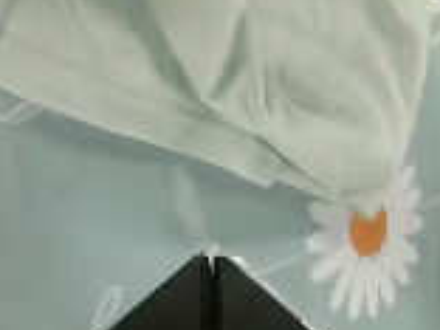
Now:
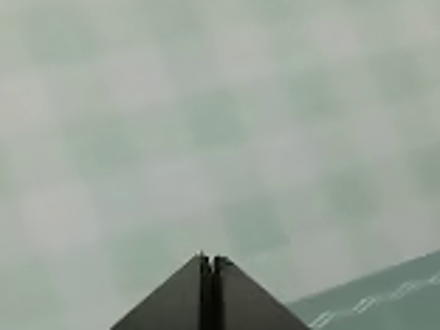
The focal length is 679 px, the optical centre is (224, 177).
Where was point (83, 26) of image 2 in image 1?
out of view
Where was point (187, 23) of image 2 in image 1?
out of view
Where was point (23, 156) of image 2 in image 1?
out of view
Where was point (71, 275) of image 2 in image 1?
out of view
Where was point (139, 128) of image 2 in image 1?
out of view
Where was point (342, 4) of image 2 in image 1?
out of view
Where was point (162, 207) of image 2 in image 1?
out of view
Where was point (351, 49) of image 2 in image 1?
out of view
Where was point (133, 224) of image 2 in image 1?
out of view
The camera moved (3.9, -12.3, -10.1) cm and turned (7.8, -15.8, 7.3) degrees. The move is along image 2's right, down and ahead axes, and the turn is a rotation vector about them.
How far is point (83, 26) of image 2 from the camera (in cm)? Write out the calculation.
In image 1: out of view, so can't triangulate
Estimated depth ≈ 43.6 cm
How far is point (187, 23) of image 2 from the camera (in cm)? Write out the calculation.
In image 1: out of view, so can't triangulate
Estimated depth ≈ 46.5 cm
